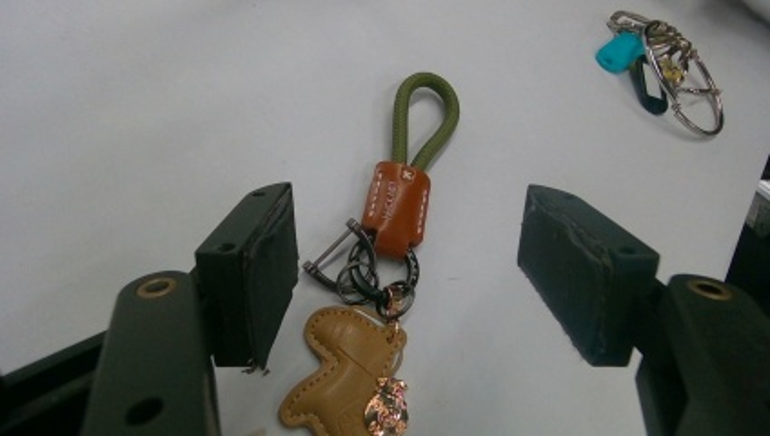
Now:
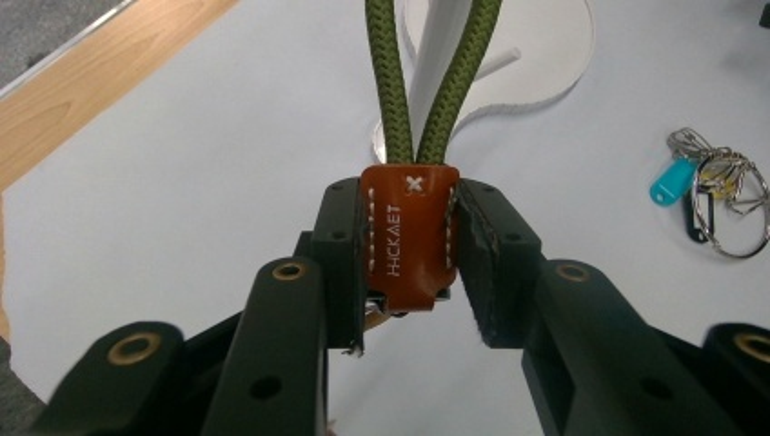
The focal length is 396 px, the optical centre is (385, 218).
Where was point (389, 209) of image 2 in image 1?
moved
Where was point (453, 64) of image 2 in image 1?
moved
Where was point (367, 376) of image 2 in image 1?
[173, 149]
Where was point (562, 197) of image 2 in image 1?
[497, 33]
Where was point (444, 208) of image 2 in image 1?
moved
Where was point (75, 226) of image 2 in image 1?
out of view
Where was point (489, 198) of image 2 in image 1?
on the gripper
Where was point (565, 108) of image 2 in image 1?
out of view
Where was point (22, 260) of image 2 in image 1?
out of view
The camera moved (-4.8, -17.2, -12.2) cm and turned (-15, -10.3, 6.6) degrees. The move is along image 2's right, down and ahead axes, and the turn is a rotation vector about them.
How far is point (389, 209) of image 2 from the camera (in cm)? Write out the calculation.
In image 1: it moved, so can't triangulate
Estimated depth ≈ 10.2 cm
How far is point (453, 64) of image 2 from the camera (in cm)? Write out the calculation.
In image 1: it moved, so can't triangulate
Estimated depth ≈ 10.6 cm
